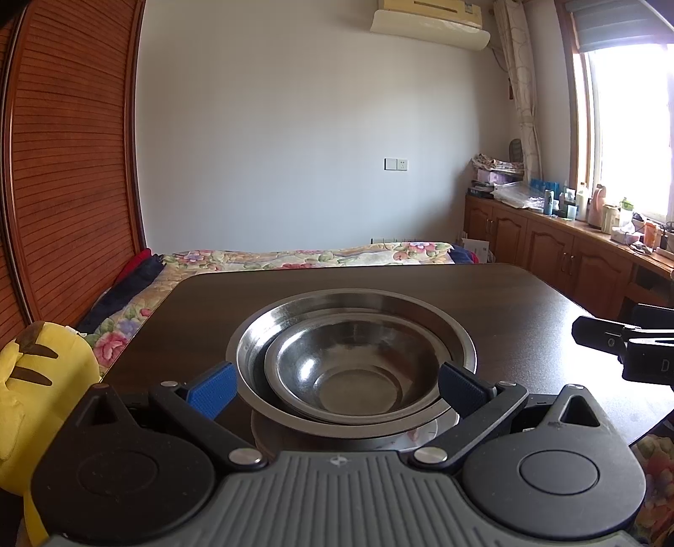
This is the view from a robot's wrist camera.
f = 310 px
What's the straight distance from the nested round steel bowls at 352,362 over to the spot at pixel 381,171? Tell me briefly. About 6.2 feet.
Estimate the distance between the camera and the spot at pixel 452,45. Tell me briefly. 5.2 feet.
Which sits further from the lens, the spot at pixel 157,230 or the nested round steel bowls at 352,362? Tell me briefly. The spot at pixel 157,230, by depth.
